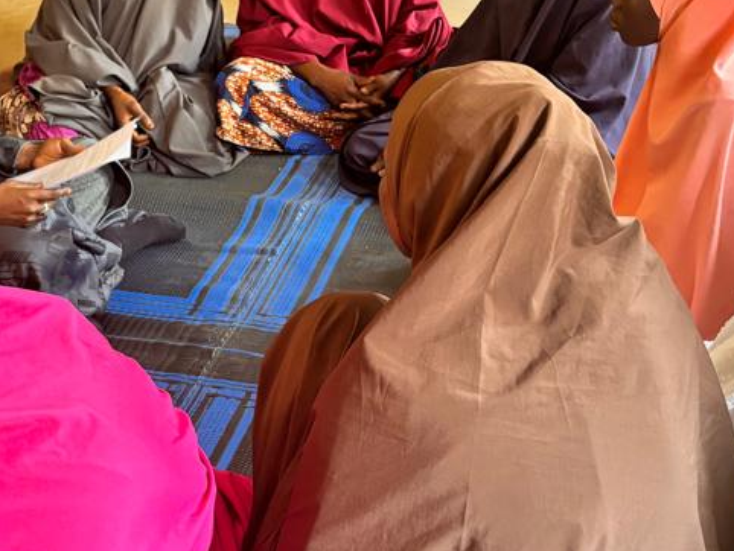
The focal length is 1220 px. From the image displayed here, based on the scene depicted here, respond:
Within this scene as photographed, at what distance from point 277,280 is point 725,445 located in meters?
1.47

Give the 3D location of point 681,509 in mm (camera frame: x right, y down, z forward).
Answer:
(314, 235, 1304)

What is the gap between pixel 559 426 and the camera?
125 cm

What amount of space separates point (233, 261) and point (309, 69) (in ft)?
2.51

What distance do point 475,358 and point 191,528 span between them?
1.11 feet

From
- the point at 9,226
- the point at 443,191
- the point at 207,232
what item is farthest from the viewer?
the point at 207,232

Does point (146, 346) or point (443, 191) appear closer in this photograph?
point (443, 191)

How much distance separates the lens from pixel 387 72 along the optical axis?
3480 mm

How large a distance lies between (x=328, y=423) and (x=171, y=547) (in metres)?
0.20

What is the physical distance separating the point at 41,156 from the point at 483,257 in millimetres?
1673

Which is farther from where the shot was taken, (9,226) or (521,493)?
(9,226)

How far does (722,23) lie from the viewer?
241 centimetres

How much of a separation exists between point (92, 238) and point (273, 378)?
4.05 feet

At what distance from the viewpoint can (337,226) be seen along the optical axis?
9.97 ft

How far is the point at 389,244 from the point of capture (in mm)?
2950

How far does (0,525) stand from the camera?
1.11m

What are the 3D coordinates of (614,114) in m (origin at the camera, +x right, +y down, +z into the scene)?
(0.61, -0.40, 3.12)

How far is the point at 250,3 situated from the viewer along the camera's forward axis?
3584 millimetres

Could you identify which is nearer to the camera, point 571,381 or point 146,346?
point 571,381

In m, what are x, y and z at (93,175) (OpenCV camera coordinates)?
(-0.63, -0.23, 2.76)

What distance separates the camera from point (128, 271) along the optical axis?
2.80 metres

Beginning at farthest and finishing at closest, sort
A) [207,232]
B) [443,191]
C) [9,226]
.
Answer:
1. [207,232]
2. [9,226]
3. [443,191]

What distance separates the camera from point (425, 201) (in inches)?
58.8
